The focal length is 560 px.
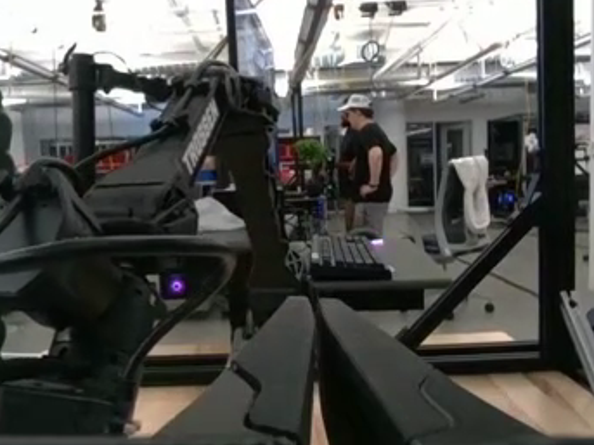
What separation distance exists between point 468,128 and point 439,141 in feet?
0.90

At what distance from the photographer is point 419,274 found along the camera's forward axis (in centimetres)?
112.6

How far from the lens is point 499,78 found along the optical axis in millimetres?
4936

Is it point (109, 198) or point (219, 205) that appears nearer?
point (109, 198)

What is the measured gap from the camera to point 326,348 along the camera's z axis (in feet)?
0.29

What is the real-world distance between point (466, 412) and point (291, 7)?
452.9 centimetres

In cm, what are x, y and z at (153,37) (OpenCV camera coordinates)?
(-121.7, -156.4, 466.5)

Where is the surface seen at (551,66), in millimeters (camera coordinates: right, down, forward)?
(329, -202, 744)

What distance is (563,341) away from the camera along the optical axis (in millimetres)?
786

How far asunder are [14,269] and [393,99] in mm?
5032

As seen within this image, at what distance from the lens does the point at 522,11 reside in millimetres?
4812

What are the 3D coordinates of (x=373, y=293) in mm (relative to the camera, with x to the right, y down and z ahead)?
(139, 132, 1051)

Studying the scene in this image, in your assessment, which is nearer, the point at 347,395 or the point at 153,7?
the point at 347,395

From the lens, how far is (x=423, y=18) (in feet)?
15.98

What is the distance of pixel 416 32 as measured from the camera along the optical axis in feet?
16.15

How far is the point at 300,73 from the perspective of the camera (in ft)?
15.29

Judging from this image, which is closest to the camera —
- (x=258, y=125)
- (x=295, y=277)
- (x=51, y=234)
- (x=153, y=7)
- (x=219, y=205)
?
(x=51, y=234)

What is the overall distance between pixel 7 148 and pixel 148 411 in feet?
1.34

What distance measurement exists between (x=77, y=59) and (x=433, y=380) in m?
1.21

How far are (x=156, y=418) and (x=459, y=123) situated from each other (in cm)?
467.5

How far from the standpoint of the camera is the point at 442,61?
496.9 centimetres

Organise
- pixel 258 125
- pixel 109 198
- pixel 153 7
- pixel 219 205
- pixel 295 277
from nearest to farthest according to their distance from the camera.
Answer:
1. pixel 109 198
2. pixel 258 125
3. pixel 295 277
4. pixel 219 205
5. pixel 153 7

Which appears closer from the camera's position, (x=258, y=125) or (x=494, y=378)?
(x=258, y=125)
